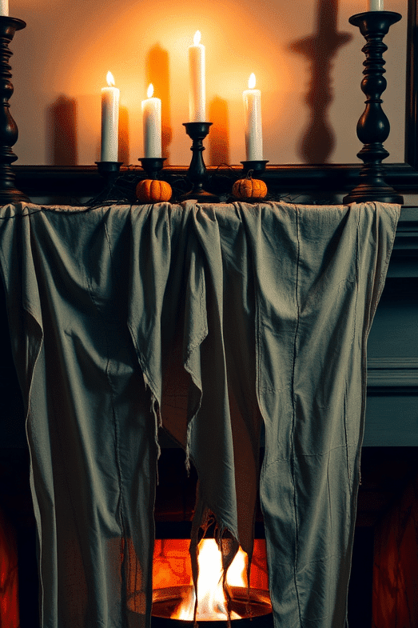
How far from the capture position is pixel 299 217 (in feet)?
4.93

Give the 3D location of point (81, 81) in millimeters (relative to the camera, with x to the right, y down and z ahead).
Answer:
(-274, -494, 1782)

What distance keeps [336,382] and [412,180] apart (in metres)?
0.53

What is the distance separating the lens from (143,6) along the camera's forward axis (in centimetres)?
179

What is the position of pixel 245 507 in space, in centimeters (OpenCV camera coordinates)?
(7, 37, 155)

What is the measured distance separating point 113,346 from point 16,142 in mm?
521

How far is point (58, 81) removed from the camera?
178cm

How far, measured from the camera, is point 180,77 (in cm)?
180

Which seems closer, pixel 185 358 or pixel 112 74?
pixel 185 358

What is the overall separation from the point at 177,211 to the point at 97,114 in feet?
1.37

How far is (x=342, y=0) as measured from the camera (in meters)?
1.79

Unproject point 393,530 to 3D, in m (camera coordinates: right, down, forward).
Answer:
(0.41, 0.48, 1.81)

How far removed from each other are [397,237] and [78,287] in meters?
0.60

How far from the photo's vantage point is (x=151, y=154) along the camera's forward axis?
64.3 inches

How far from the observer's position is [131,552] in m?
1.53

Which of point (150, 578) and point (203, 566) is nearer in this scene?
point (150, 578)

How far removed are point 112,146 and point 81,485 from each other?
68 centimetres

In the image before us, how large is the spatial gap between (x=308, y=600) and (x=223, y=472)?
30cm

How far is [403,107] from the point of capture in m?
1.79

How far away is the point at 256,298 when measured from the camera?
58.9 inches
